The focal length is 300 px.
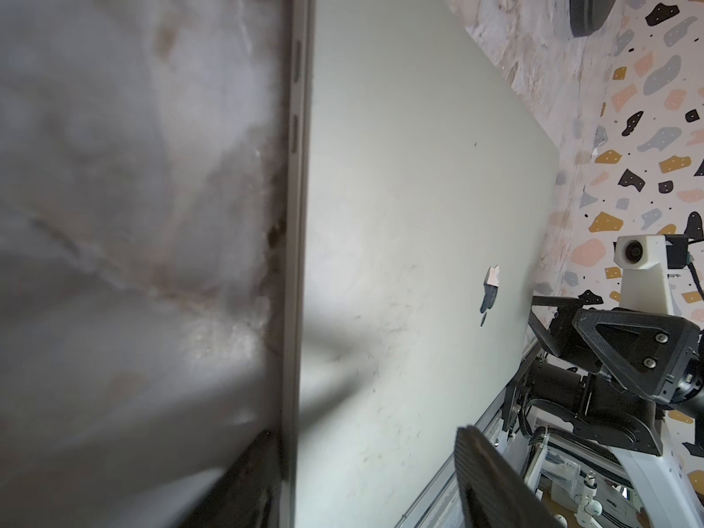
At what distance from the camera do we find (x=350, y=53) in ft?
0.266

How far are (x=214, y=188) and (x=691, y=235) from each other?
778 millimetres

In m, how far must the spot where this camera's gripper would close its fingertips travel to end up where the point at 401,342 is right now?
0.045

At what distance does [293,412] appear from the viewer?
0.093m

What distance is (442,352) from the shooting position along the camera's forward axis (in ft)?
0.537

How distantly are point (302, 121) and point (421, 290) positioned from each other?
0.275 ft

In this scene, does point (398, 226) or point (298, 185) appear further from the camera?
point (398, 226)

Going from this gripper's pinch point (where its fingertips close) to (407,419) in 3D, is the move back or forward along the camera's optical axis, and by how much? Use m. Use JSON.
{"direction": "forward", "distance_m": 0.053}

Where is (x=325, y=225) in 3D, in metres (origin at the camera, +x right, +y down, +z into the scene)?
(-0.007, -0.010, 0.086)

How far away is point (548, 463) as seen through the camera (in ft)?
1.905

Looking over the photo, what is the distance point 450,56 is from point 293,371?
0.414ft

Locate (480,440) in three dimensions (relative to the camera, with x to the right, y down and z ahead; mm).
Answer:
(36, 46, 79)

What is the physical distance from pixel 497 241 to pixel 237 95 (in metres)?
0.189

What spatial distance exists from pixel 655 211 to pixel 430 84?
690 mm

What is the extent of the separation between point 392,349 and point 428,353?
0.035 metres

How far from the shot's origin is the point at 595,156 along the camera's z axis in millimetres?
576

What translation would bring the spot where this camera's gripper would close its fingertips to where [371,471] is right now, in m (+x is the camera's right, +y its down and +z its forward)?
(0.004, 0.035, 0.039)

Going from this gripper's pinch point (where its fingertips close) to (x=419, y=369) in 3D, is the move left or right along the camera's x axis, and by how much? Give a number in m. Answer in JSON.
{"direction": "right", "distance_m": 0.029}

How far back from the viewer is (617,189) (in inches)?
22.19

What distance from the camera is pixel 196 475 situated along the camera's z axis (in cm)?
7.7

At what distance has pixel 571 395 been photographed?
33.6 cm

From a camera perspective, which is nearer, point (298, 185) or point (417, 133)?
point (298, 185)

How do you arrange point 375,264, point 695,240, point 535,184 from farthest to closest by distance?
1. point 695,240
2. point 535,184
3. point 375,264

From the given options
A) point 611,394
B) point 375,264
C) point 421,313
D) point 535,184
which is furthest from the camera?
point 611,394

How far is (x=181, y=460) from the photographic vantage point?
7.4cm

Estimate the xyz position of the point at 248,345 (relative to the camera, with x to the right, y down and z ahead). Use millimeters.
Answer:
(-28, 21, 81)
